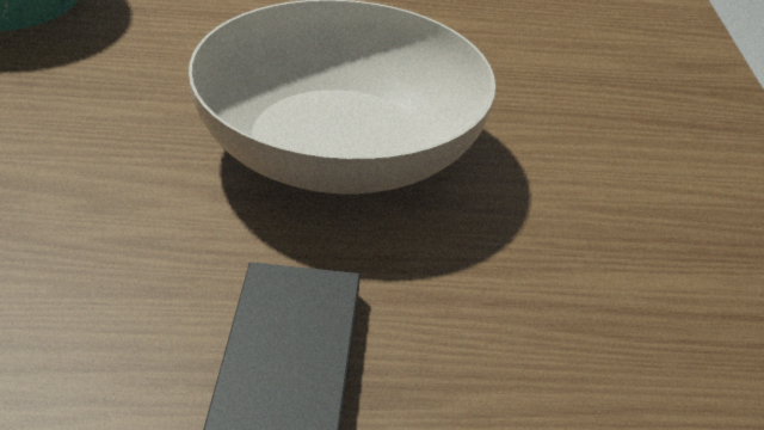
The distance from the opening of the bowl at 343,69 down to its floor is 0.043 m.
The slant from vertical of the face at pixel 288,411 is 90 degrees.
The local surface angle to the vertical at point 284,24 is 15 degrees.
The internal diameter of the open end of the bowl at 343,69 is 0.158 m.
